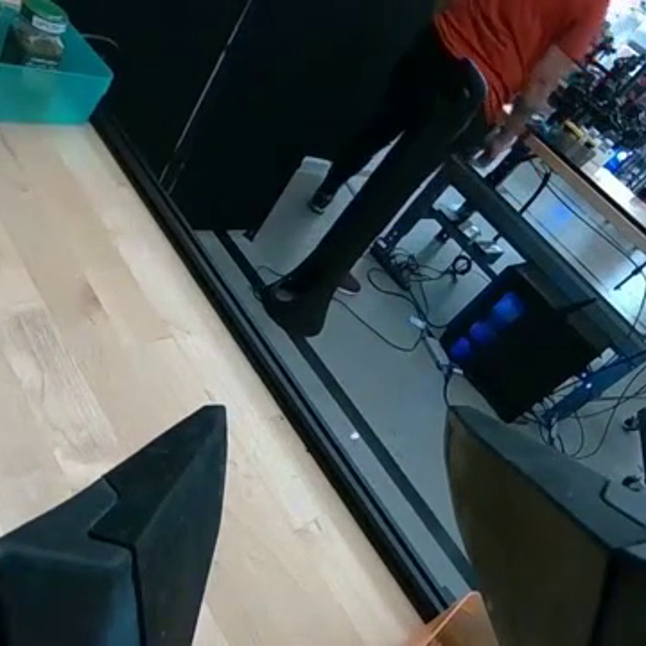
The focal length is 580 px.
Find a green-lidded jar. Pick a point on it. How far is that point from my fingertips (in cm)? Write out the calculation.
Where the fingertips would meet: pixel (336, 426), depth ≈ 10.9 cm
Green-lidded jar: pixel (34, 45), depth ≈ 57.1 cm
Ahead = object depth − fingertip depth = 57.1 − 10.9 = 46.2 cm
Right of the fingertips ≈ -25.3 cm
Down from the fingertips ≈ -29.7 cm
Straight-line distance = √(ahead² + right² + down²) = √(46.2² + (-25.3)² + (-29.7)²) = 60.5 cm
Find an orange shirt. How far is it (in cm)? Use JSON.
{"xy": [497, 33], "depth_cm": 154.2}
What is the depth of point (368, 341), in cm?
225.3
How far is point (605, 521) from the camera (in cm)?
6.4
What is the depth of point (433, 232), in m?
3.20
